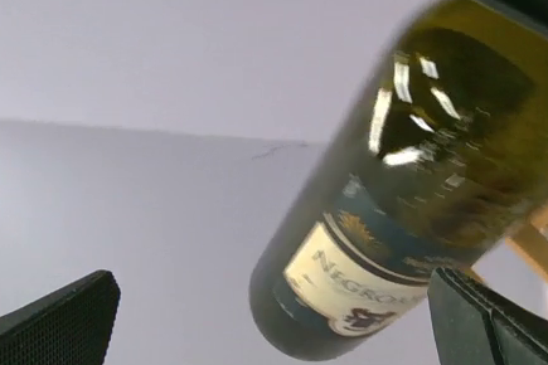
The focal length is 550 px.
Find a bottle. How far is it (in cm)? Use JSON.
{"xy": [476, 126], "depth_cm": 16.1}
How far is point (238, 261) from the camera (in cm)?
74.9
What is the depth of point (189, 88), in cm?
75.7
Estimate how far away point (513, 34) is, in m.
0.152
